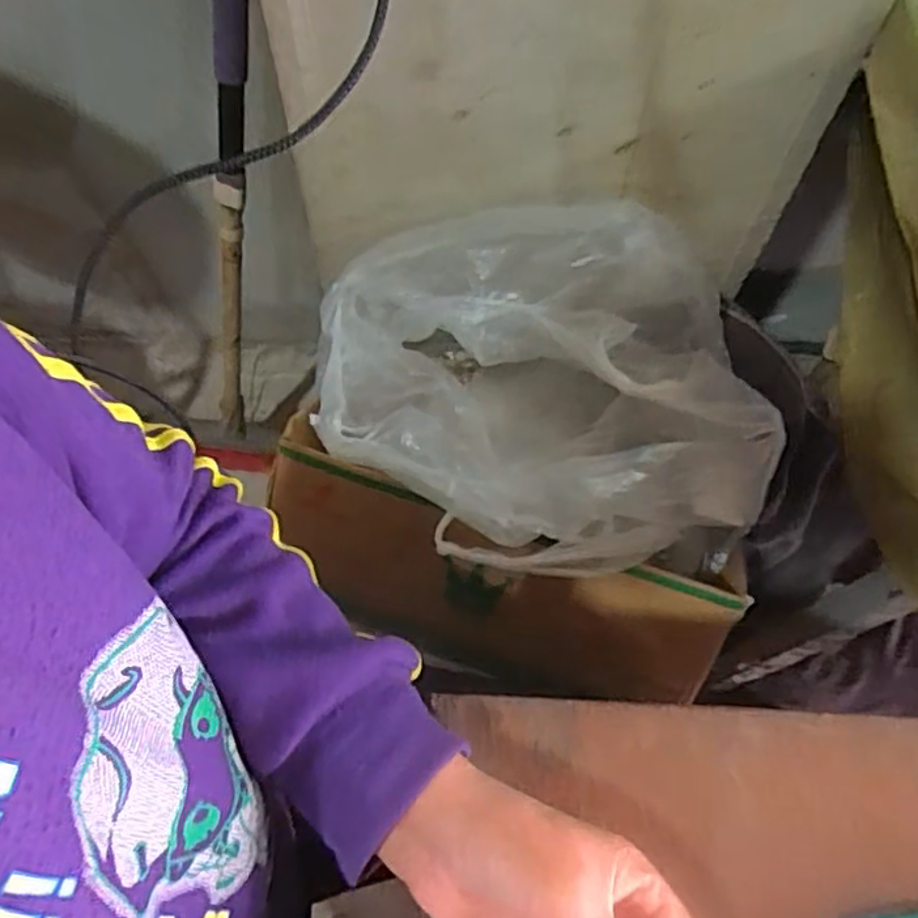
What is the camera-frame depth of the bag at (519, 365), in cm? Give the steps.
Edges: (310, 418), (783, 421)
Physical size across the line of sight ≈ 39.8 cm
Size in pixels = sqrt((783 - 310)^2 + (421 - 418)^2) = 473 px
Focal length ≈ 770 px
Distance from the camera = focal length * physical size / size in pixels = 770 * 39.8 / 473 = 64.8 cm
